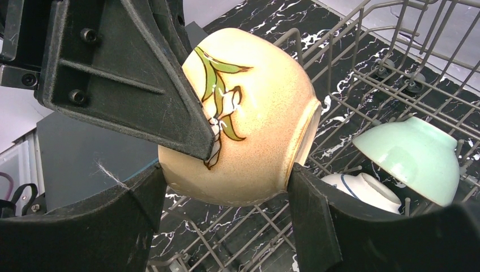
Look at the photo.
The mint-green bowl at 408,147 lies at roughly 0.252 m from the camera.
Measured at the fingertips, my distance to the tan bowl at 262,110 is 0.050 m.
